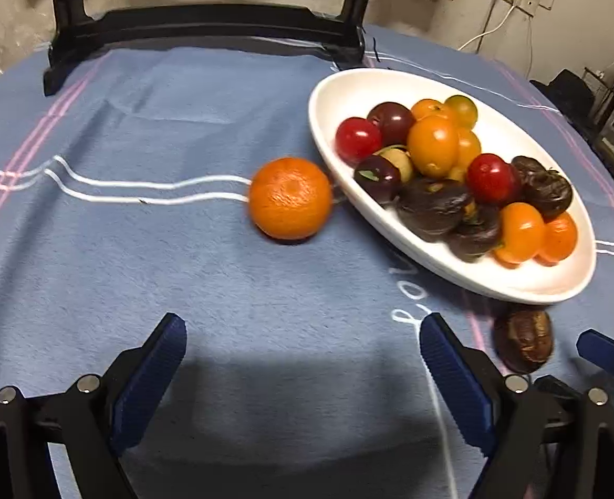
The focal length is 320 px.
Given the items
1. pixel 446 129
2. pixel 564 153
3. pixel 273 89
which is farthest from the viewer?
pixel 564 153

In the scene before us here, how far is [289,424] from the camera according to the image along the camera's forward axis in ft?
0.390

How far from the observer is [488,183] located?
16.4 cm

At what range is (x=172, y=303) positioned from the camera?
14.0 cm

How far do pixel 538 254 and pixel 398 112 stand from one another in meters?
0.143

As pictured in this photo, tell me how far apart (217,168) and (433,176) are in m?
0.134

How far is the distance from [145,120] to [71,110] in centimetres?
8.2

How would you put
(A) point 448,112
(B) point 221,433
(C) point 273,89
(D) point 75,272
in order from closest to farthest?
(B) point 221,433 → (D) point 75,272 → (A) point 448,112 → (C) point 273,89

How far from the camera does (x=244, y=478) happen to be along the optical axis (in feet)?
0.333

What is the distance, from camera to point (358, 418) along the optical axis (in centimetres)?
12.4

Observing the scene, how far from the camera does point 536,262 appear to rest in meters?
0.191

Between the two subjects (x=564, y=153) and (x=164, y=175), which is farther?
(x=564, y=153)

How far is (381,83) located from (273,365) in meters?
0.260

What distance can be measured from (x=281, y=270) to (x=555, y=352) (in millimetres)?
182

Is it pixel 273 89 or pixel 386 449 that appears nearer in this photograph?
pixel 386 449

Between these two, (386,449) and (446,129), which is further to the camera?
(446,129)

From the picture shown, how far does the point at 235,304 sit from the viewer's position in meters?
0.147

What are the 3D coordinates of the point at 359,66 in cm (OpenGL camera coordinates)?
(5.7, 19.4, -30.2)

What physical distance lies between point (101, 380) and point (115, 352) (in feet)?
0.185

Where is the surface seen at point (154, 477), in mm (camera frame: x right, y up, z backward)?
(-58, -90, -93)

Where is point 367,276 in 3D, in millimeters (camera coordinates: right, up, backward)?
(32, -14, -168)

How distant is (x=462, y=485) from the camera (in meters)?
0.107

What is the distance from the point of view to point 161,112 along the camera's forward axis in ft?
0.743
